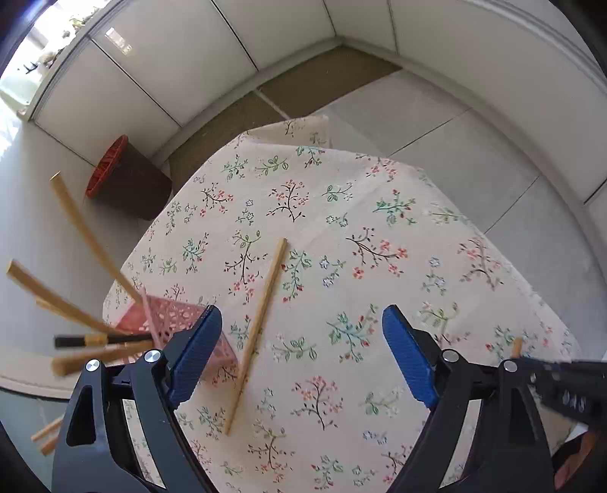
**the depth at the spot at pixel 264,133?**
Its depth is about 344 millimetres.

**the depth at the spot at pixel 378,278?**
Its depth is about 204 millimetres.

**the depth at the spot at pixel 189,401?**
Its depth is about 225 millimetres.

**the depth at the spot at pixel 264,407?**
Its depth is about 197 millimetres.

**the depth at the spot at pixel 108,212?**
Its depth is about 683 millimetres.

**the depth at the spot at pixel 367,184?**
Its depth is about 241 millimetres.

